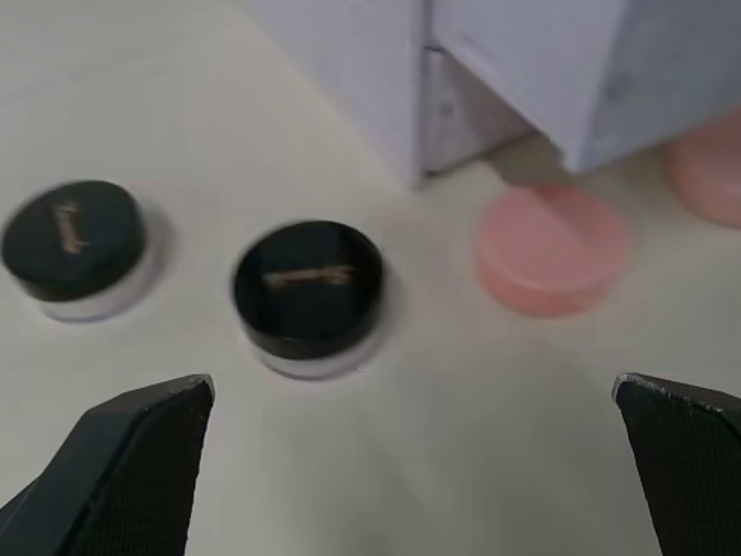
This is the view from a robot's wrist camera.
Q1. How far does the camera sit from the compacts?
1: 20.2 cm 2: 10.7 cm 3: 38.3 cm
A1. 1: 20.2 cm

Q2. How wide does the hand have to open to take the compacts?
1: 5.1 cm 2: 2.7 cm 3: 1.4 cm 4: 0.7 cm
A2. 1: 5.1 cm

